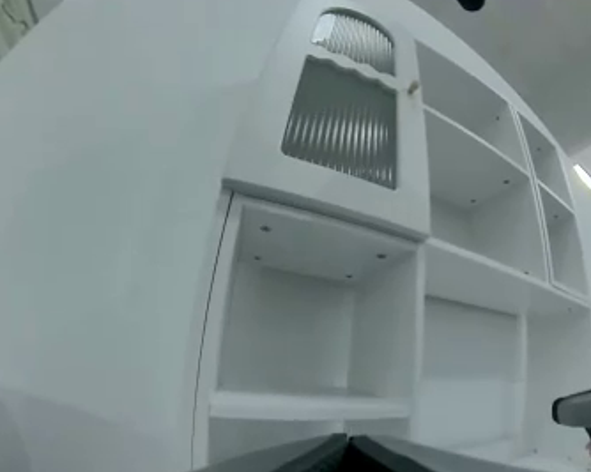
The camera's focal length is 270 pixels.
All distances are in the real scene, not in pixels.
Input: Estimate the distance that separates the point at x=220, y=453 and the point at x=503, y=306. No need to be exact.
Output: approximately 84 centimetres
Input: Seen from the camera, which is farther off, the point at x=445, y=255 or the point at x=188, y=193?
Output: the point at x=188, y=193
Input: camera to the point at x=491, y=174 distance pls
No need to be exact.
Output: approximately 62 centimetres
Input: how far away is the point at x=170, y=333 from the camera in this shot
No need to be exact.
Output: approximately 50 centimetres
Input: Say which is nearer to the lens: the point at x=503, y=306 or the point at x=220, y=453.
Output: the point at x=220, y=453
